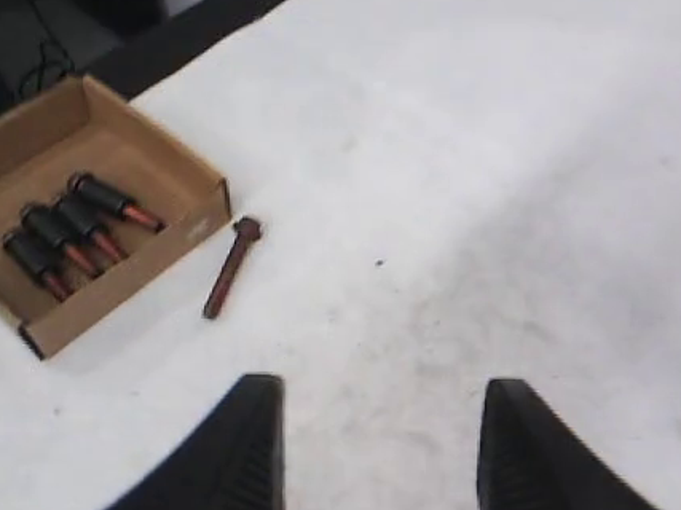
### How far does the spot at (337, 410) lie from the point of view of this shot? In meters, please.
0.449 m from the camera.

### Give me the range from the camera to the spot at (3, 67). In meters, please.
It's about 1.724 m away.

### what is distance of the spot at (418, 220) to the camera
In meters, please.
I'd say 0.530 m.

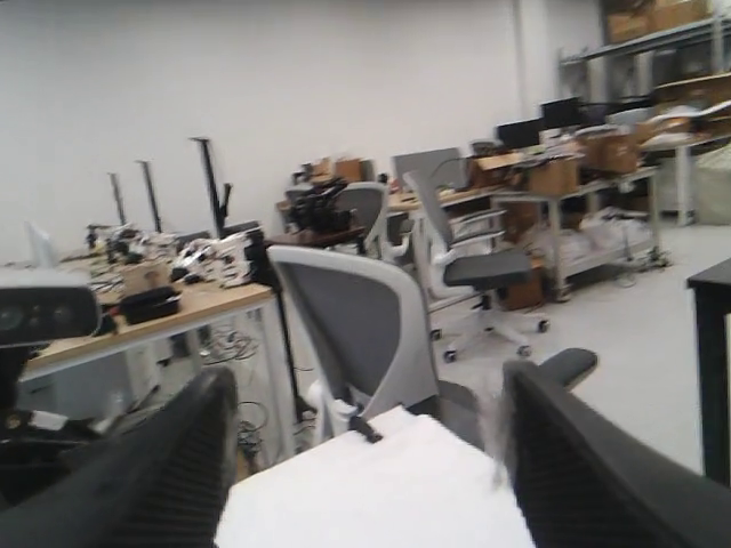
### How far does the spot at (669, 395) lie from the point of view of this shot? In meters, please.
2.170 m from the camera.

### Give me the range from the camera to the spot at (106, 386). In meters, please.
It's about 2.856 m away.

### what is distance of the spot at (512, 168) to the camera
In meters, please.
I'd say 3.776 m.

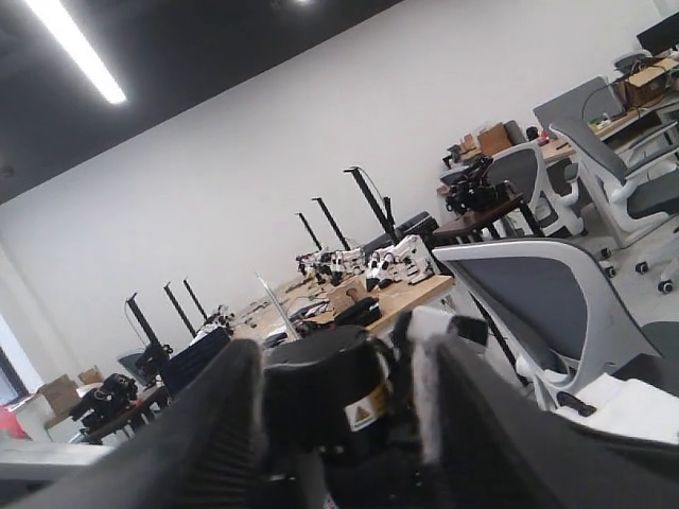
### How far does the spot at (198, 22) lie from the point of view of this shot? In meters, please.
5.126 m from the camera.

### Give me the range from the camera to the spot at (634, 146). In meters, please.
It's about 3.167 m away.

### what is distance of the spot at (341, 138) to the camera
In meters, please.
I'd say 5.395 m.

